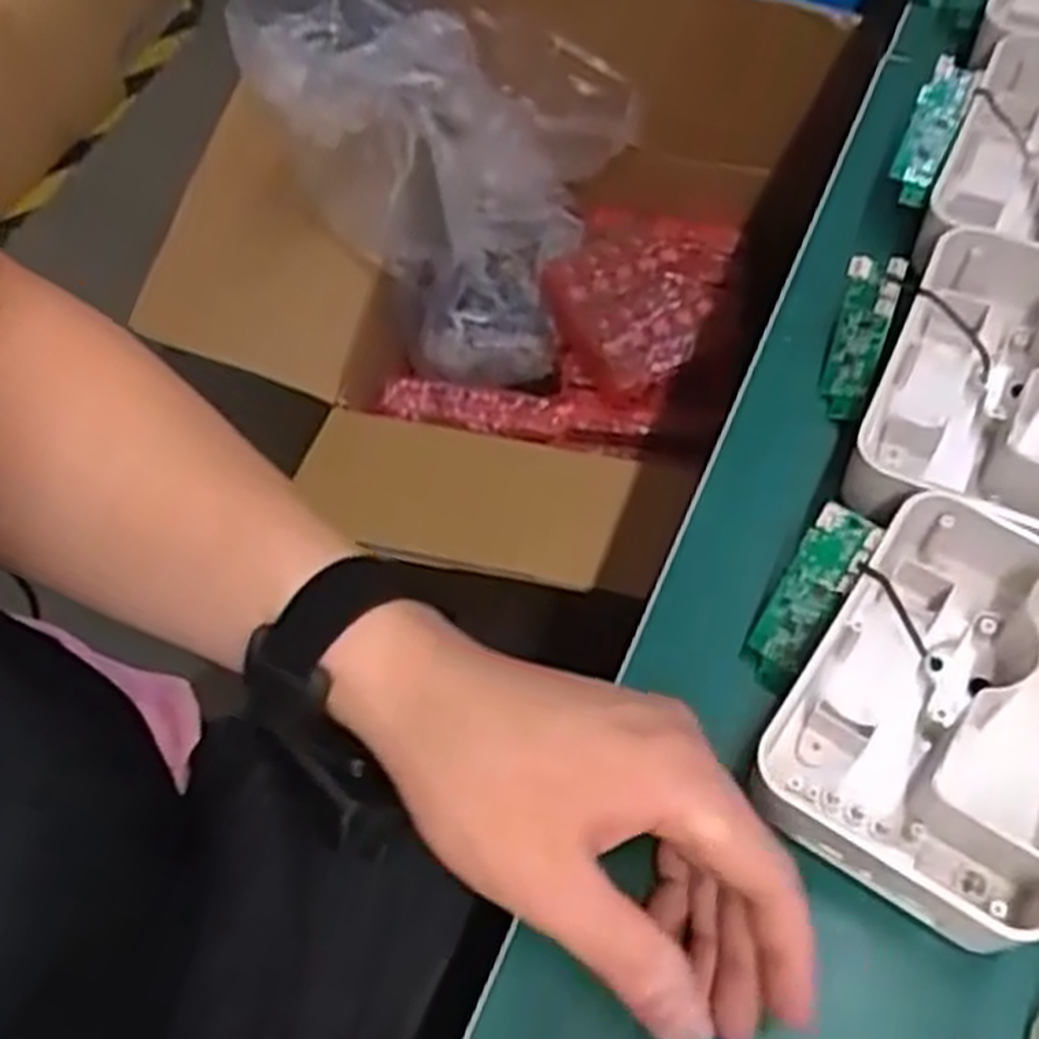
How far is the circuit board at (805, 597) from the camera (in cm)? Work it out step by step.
Edge pixels: (857, 513), (759, 679)
Physical span ≈ 6.9 cm
Apparent span = √((857 - 759)² + (679 - 513)²) = 193 px
Focal length ≈ 1070 px
Distance from the camera = focal length × physical span / apparent span = 1070 × 6.9 / 193 = 38.3 cm
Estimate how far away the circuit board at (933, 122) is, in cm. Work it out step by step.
Edge pixels: (954, 56), (899, 202)
Physical span ≈ 7.0 cm
Apparent span = √((954 - 899)² + (202 - 56)²) = 156 px
Distance from the camera = focal length × physical span / apparent span = 1070 × 7.0 / 156 = 48.0 cm
